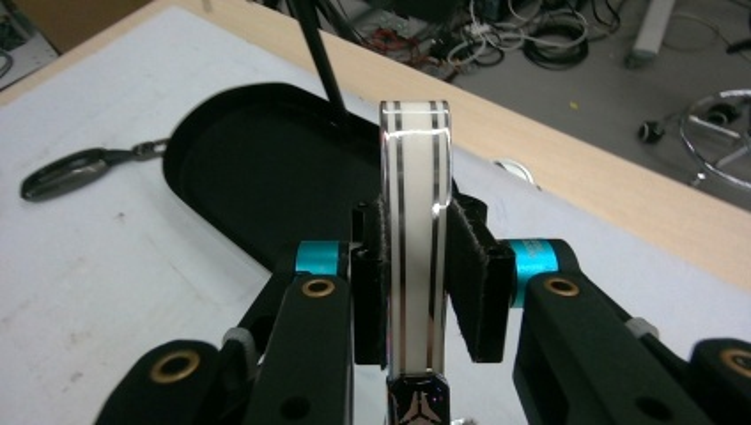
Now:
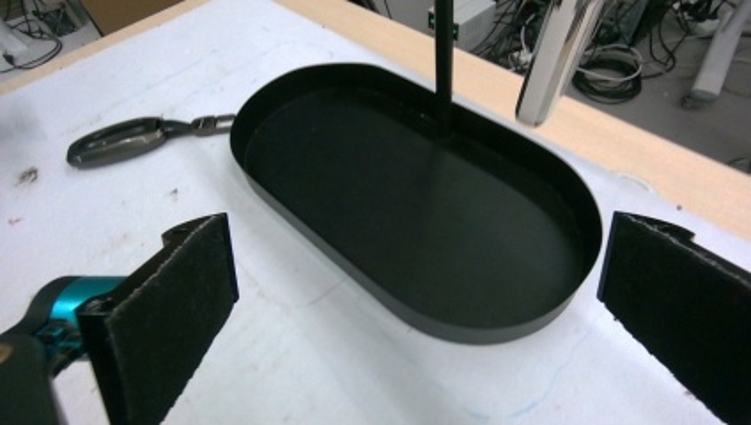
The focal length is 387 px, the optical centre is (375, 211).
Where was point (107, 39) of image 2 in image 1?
[48, 69]
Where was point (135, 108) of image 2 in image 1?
[80, 139]
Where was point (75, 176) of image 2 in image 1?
[30, 208]
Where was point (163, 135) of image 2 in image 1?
[107, 163]
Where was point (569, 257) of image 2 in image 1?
hidden
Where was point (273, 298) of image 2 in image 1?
[208, 299]
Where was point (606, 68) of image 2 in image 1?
[555, 34]
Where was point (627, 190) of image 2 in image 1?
[501, 176]
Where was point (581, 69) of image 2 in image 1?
[530, 38]
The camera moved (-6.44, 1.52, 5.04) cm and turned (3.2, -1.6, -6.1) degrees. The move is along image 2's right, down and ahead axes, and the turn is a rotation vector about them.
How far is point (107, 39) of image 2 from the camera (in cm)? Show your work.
In image 1: (48, 69)
Lens distortion: small
Corrected for the turn = (48, 69) rotated by (-3.2, 1.6, 6.1) degrees = (87, 64)
Shift in y = 64 - 39 = 25 px
Pixels from centre = 64 - 211 = -147 px
Depth = (focal length · move down - pixels from centre · move ahead) / shift = (387 · 1.52 - (-147) · 5.04) / 25 = (588.24 - (-740.88)) / 25 = 1329.12 / 25 = 53.2 cm
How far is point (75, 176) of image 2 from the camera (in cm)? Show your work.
In image 1: (30, 208)
Lens distortion: small
Corrected for the turn = (30, 208) rotated by (-3.2, 1.6, 6.1) degrees = (50, 194)
Shift in x = 50 - 75 = -25 px
Pixels from centre = 50 - 375 = -325 px
Depth = (focal length · move right - pixels from centre · move ahead) / shift = (387 · (-6.44) - (-325) · 5.04) / (-25) = (-2492.28 - (-1638)) / (-25) = -854.28 / (-25) = 34.2 cm
